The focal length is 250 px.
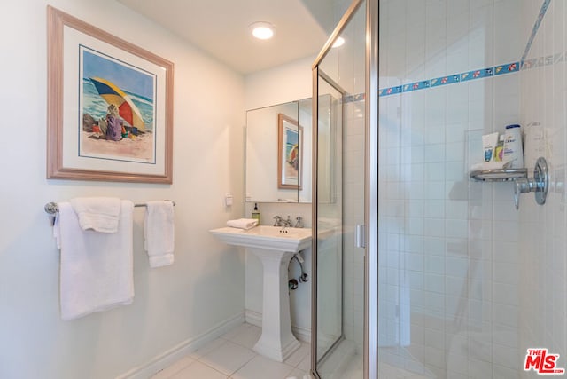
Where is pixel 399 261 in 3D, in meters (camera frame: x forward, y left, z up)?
(1.61, -0.73, -0.45)

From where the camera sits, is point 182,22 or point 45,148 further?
point 182,22

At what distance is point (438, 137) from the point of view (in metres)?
1.49

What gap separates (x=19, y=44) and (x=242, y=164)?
60.8 inches

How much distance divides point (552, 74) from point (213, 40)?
1.88 metres

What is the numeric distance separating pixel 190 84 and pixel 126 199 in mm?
955

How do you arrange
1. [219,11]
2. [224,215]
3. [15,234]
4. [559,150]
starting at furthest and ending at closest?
1. [224,215]
2. [219,11]
3. [15,234]
4. [559,150]

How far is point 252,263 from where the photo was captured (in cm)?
238

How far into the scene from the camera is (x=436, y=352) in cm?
149

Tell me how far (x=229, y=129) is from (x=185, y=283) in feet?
4.28

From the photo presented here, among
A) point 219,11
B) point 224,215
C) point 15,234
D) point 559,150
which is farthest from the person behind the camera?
point 224,215

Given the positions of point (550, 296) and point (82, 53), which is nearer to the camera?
point (550, 296)

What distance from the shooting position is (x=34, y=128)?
3.88ft

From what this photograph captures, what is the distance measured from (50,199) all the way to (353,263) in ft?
5.12

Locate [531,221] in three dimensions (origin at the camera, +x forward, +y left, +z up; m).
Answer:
(1.14, -1.10, -0.14)

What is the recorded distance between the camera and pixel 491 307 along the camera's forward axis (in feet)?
4.41

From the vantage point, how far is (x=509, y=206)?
4.29 ft

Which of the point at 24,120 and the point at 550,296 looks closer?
the point at 550,296

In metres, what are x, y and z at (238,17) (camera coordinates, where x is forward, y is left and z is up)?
(1.62, 0.28, 1.09)

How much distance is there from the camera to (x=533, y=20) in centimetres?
109

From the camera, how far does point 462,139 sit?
1425 mm

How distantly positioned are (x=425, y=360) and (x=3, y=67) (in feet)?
8.52

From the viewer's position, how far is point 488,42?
135 cm
